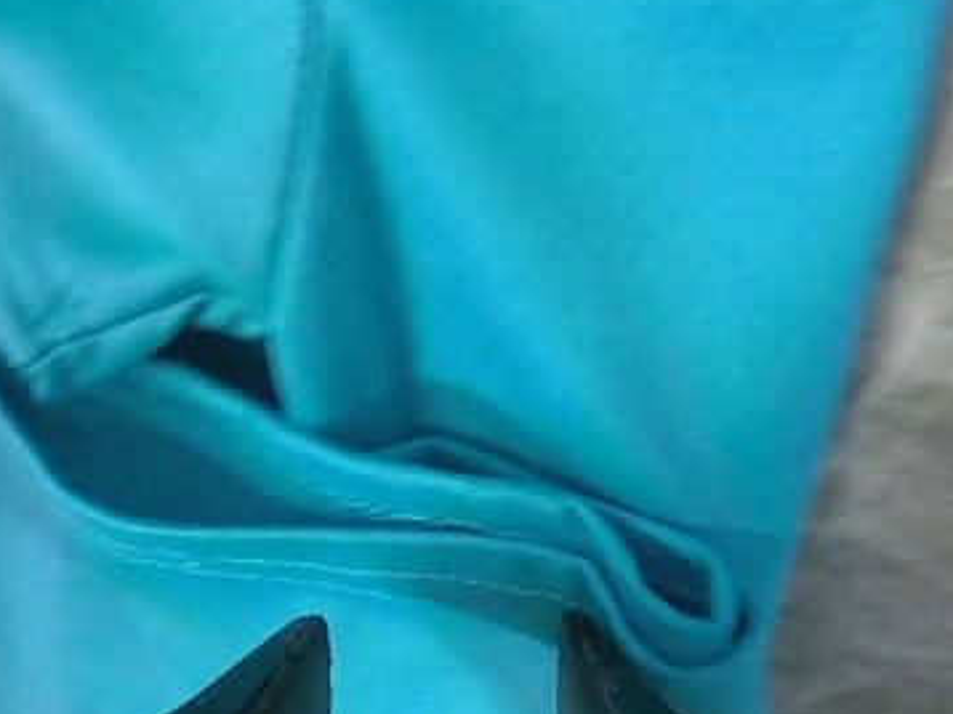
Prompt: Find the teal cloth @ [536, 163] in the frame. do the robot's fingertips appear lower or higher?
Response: lower

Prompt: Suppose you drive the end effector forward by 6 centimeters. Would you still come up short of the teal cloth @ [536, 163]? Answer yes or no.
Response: no

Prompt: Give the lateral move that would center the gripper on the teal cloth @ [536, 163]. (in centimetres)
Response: right 1.2 centimeters

